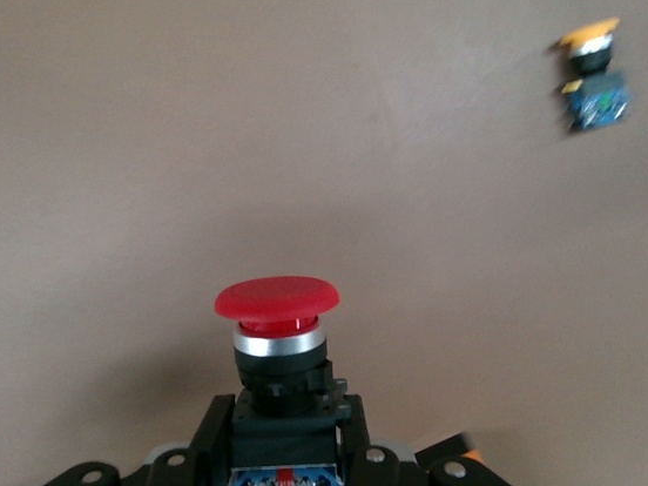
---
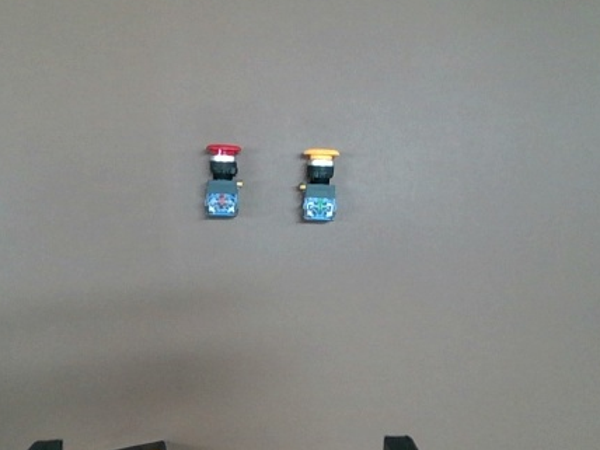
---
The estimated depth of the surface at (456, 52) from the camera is 62.2 cm.
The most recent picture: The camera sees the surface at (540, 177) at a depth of 63.2 cm.
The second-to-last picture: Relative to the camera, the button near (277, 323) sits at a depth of 13.2 cm.
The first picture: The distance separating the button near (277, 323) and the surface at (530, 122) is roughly 34.6 cm.
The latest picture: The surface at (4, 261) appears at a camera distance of 58.4 cm.
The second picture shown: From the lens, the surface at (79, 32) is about 58.7 cm away.
